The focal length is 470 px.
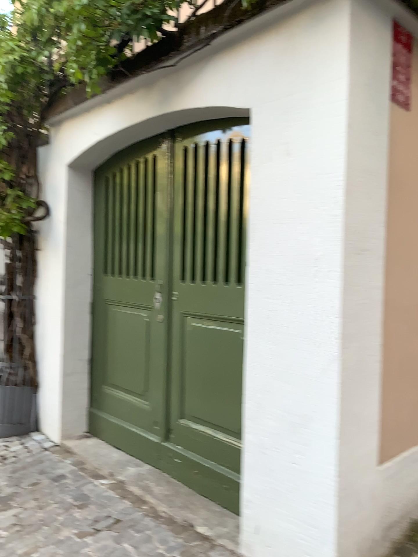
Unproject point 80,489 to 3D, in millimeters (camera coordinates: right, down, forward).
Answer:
(-682, 1162, 2488)

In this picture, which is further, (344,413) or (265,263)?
(265,263)

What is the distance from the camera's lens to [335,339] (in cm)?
157

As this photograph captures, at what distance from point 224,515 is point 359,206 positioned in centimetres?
153

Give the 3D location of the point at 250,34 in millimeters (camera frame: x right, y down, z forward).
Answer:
(171, -961, 1881)

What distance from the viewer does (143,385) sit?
282 centimetres

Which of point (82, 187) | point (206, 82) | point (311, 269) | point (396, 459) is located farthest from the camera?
point (82, 187)

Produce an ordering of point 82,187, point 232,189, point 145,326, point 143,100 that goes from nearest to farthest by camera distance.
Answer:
point 232,189
point 143,100
point 145,326
point 82,187

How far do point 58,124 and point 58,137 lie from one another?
88 millimetres

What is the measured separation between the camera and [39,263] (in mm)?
3422

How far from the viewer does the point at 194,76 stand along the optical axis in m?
2.18

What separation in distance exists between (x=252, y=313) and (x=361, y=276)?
0.48m

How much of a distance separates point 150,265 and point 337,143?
1494 millimetres

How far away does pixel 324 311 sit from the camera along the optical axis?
5.29ft

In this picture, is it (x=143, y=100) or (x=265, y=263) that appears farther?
(x=143, y=100)

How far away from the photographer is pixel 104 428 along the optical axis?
311 centimetres

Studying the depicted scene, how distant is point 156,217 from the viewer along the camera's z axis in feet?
8.94

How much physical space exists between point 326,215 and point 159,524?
1.57m

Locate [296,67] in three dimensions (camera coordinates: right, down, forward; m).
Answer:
(0.33, -0.76, 1.72)

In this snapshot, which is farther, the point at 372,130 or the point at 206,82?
the point at 206,82

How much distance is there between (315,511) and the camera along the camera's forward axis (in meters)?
1.62

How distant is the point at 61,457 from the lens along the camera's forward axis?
2908mm

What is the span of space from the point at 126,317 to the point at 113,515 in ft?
3.81
